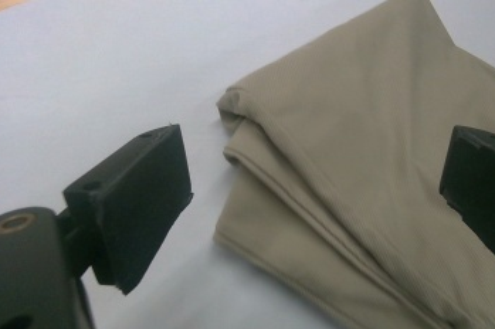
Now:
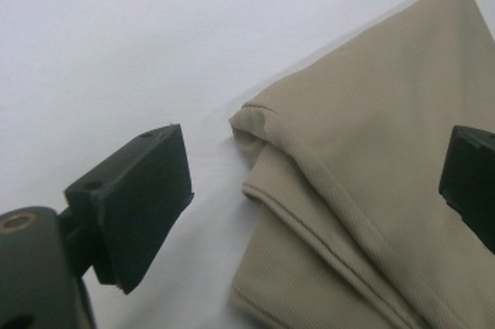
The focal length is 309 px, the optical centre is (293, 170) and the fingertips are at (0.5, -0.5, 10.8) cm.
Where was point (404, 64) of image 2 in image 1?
[362, 57]
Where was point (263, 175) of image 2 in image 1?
[241, 142]
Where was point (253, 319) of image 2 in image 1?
[233, 253]
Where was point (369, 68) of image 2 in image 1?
[331, 61]
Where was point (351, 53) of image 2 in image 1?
[317, 50]
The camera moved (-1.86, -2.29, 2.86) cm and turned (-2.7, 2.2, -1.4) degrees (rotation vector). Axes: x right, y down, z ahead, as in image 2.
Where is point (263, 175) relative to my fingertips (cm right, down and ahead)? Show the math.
In image 1: (241, 142)
Lens distortion: small
Without the rotation = (241, 142) rotated by (2.7, -2.2, 1.4) degrees = (229, 126)
Disparity in y = 126 - 175 = -49 px
Pixels from centre = 126 - 170 = -44 px
Depth = (focal length * move down - pixels from centre * move ahead) / disparity = (309 * (-2.29) - (-44) * 2.86) / (-49) = (-707.61 - (-125.84)) / (-49) = -581.77 / (-49) = 11.9 cm
Right of the camera = (x - centre x) * depth / focal length = (263 - 293) * 11.9 / 309 = -1.2 cm
Down from the camera = (y - centre y) * depth / focal length = (175 - 170) * 11.9 / 309 = 0.2 cm
Offset = (right, down, depth) - fingertips = (-1.2, 0.2, 11.9) - (0.5, -0.5, 10.8) = (-1.7, 0.7, 1.1) cm
Would the fingertips close on that exact spot? maybe
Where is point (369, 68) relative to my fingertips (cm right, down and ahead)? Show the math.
In image 1: (331, 61)
Lens distortion: small
Without the rotation = (331, 61) rotated by (2.7, -2.2, 1.4) degrees = (322, 46)
Disparity in x = 322 - 369 = -47 px
Pixels from centre = 322 - 293 = 29 px
Depth = (focal length * move right - pixels from centre * move ahead) / disparity = (309 * (-1.86) - 29 * 2.86) / (-47) = (-574.74 - 82.94) / (-47) = -657.68 / (-47) = 14.0 cm
Right of the camera = (x - centre x) * depth / focal length = (369 - 293) * 14.0 / 309 = 3.4 cm
Down from the camera = (y - centre y) * depth / focal length = (68 - 170) * 14.0 / 309 = -4.6 cm
Offset = (right, down, depth) - fingertips = (3.4, -4.6, 14.0) - (0.5, -0.5, 10.8) = (2.9, -4.1, 3.2) cm
Would the fingertips close on that exact spot? no
